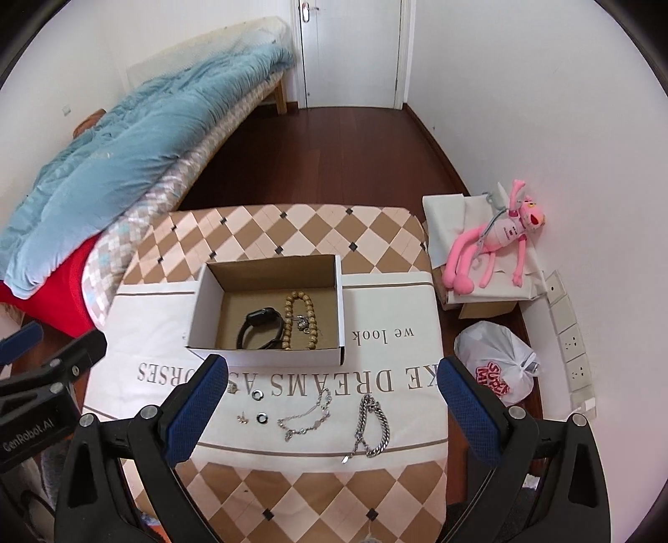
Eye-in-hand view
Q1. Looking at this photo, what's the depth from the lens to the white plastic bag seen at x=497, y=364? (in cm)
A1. 57.2 centimeters

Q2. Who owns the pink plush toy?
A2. I can't tell from the photo who owns it.

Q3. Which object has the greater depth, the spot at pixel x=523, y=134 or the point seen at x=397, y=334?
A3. the spot at pixel x=523, y=134

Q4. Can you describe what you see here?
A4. My two gripper fingers are over a table holding an open box with a black wristband and a beaded bracelet inside, with chains and small rings laid out in front of it, in a bedroom with a blue-covered bed on the left and a pink plush toy on the right.

